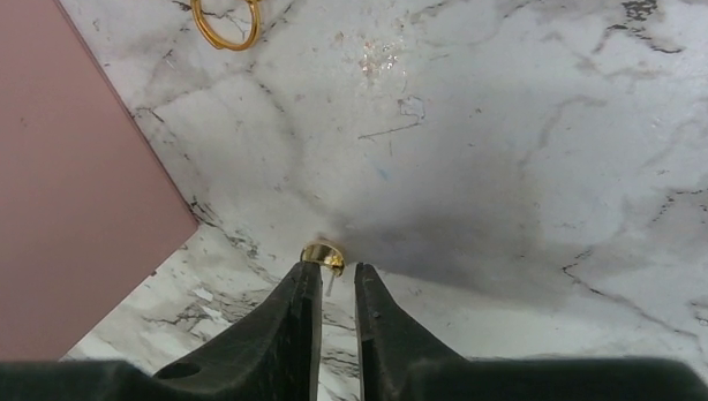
(1) camera to point <232, 76> longer than camera to point <287, 352>? Answer in JSON.
Solution: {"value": true}
(2) i need the depth for point <308, 235>
Give it in meters. Answer in JSON.
Solution: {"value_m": 0.160}
(3) Which lies at a shorter distance from the camera: point <103, 232> or point <171, 335>? Answer in JSON.
Solution: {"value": "point <103, 232>"}
(4) distance point <287, 352> and point <103, 232>
Give it in meters. Answer in JSON.
Solution: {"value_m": 0.085}
(5) I want to know how far point <452, 157> is from the camera. Give it in meters. Answer in JSON.
Solution: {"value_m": 0.128}
(6) Is point <660, 188> at less than 0.25 metres from the camera? Answer in JSON.
Solution: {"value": true}
(7) Distance, point <452, 157> to point <232, 76>? Give it in meters. Answer in JSON.
Solution: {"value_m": 0.064}
